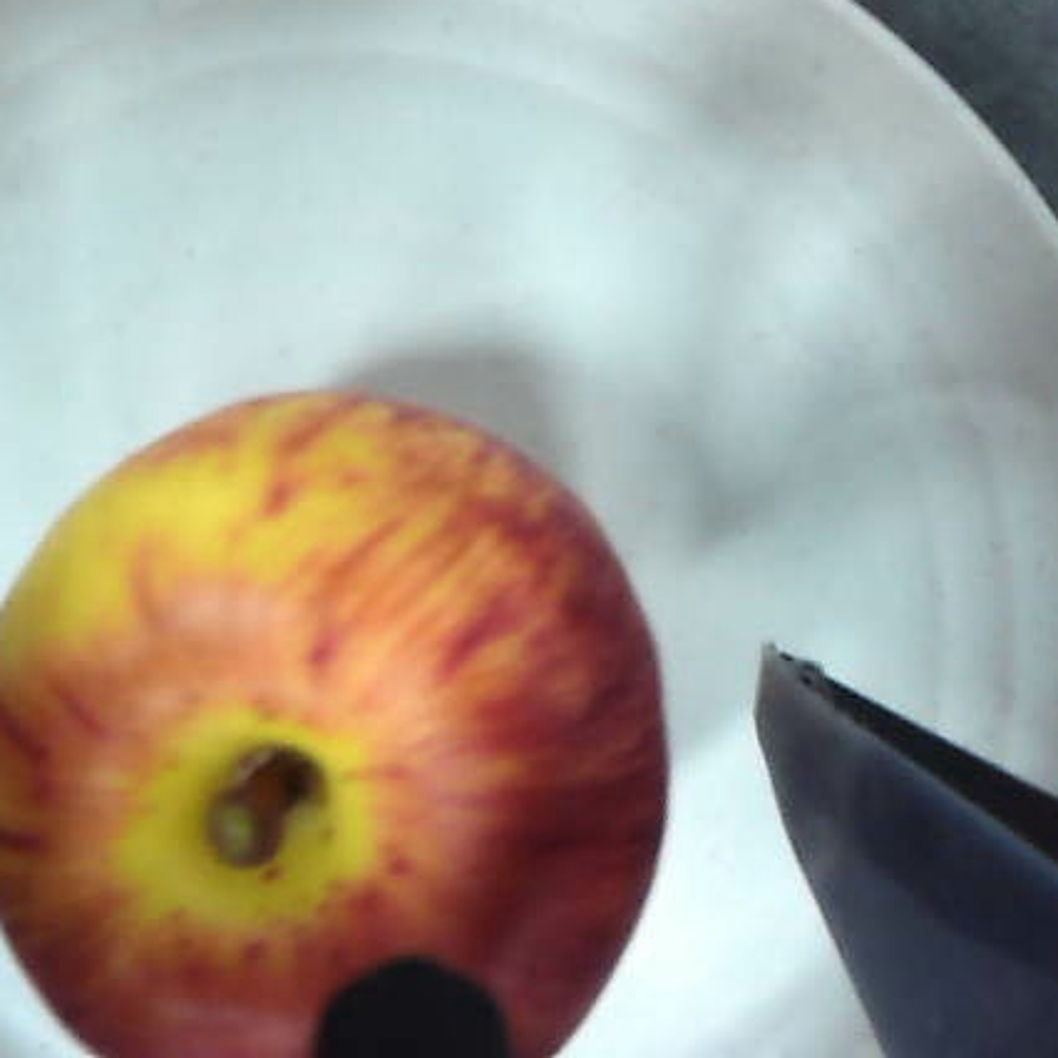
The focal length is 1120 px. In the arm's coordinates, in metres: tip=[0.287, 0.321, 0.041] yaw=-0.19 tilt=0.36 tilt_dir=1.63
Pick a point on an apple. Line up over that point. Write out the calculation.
Apple: at (319, 723)
Spot straight below the gripper: (396, 674)
Offset right in the image ≈ -0.004 m
Offset up in the image ≈ 0.004 m
Image right, in the arm's axes = (cos(yaw), sin(yaw)) = (cos(-0.19), sin(-0.19)) = (0.982, -0.189)
Image up, in the arm's axes = (-sin(yaw), cos(yaw)) = (0.189, 0.982)
Move = offset right × image right + offset up × image up = -0.004 × (0.982, -0.189) + 0.004 × (0.189, 0.982) = (-0.003, 0.005) m
Goal = tip + move = (0.287, 0.321) + (-0.003, 0.005) = (0.284, 0.326) m
Distance to move = √((-0.003)² + 0.005²) = 0.006 m
Lined up already (within 0.02 m)? 0.006 < 0.02, so yes
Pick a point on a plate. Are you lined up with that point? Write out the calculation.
Plate: at (502, 145)
Spot straight below the gripper: (396, 674)
Offset right in the image ≈ 0.012 m
Offset up in the image ≈ 0.066 m
Image right, in the arm's axes = (cos(yaw), sin(yaw)) = (cos(-0.19), sin(-0.19)) = (0.982, -0.189)
Image up, in the arm's axes = (-sin(yaw), cos(yaw)) = (0.189, 0.982)
Move = offset right × image right + offset up × image up = 0.012 × (0.982, -0.189) + 0.066 × (0.189, 0.982) = (0.024, 0.063) m
Goal = tip + move = (0.287, 0.321) + (0.024, 0.063) = (0.311, 0.384) m
Distance to move = √(0.024² + 0.063²) = 0.067 m
Lined up (within 0.02 m)? 0.067 ≥ 0.02, so no
